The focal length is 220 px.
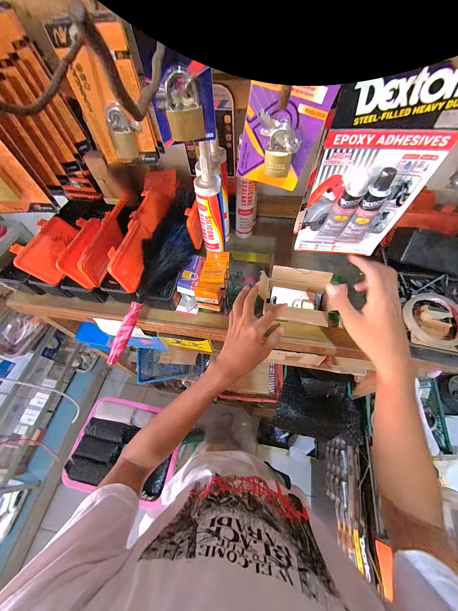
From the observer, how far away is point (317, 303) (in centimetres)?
46.2

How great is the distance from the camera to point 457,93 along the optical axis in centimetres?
14.4

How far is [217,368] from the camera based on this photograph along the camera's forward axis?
14.92 inches

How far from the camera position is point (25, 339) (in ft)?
3.410

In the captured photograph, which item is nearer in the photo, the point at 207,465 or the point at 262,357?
the point at 262,357

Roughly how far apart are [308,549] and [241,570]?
0.167 metres

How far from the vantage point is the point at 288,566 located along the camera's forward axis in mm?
234

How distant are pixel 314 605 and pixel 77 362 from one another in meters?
1.559

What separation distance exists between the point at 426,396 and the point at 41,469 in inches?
70.72

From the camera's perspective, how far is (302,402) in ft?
2.399

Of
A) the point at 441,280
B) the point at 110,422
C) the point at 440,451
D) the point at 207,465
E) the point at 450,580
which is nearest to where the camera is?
the point at 450,580

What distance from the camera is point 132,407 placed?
3.074ft

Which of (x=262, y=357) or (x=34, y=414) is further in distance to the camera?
(x=34, y=414)

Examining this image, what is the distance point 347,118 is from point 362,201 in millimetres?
69

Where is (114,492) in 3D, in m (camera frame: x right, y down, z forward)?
(-0.161, 0.264, 0.307)

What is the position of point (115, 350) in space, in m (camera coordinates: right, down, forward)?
(-0.204, 0.082, 0.394)

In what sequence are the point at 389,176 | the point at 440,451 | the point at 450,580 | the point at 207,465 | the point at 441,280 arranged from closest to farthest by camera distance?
the point at 389,176 < the point at 450,580 < the point at 441,280 < the point at 207,465 < the point at 440,451

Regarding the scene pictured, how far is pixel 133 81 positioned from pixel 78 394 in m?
1.678

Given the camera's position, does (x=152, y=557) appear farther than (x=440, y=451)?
No

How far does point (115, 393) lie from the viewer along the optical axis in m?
1.488

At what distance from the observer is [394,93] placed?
14.9 centimetres

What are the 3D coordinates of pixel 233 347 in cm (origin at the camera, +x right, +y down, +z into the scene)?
(0.8, 7.4, 38.6)

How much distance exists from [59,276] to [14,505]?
139.3 cm
